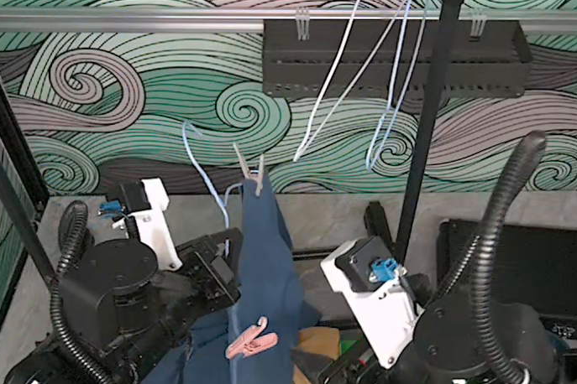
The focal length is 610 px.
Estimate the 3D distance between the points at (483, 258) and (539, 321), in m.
0.07
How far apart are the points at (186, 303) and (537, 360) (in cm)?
32.0
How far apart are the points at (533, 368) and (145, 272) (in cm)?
27.8
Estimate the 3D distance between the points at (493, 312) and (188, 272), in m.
0.30
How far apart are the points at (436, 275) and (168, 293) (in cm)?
67.0
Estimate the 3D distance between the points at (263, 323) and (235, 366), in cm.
5.7
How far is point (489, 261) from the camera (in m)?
0.30
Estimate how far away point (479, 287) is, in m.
0.30
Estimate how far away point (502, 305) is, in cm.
35.2
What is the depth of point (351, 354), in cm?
45.8
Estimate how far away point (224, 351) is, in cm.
61.7
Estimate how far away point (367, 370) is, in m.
0.44
